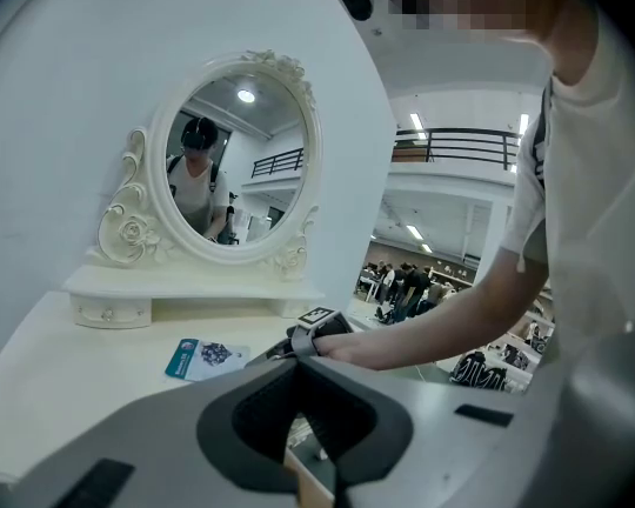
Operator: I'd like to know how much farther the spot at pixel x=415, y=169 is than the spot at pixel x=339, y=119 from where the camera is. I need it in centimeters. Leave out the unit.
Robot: 181.1
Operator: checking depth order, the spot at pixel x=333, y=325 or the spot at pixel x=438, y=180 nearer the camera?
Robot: spot at pixel x=333, y=325
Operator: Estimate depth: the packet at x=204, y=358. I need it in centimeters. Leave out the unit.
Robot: 25.8
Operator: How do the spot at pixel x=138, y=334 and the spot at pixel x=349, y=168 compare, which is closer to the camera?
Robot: spot at pixel x=138, y=334
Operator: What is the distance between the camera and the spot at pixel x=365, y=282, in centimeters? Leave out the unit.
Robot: 582.0
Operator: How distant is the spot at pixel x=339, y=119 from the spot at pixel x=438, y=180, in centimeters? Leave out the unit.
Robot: 238.8
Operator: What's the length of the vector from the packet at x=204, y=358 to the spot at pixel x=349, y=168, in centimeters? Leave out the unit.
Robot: 88.9
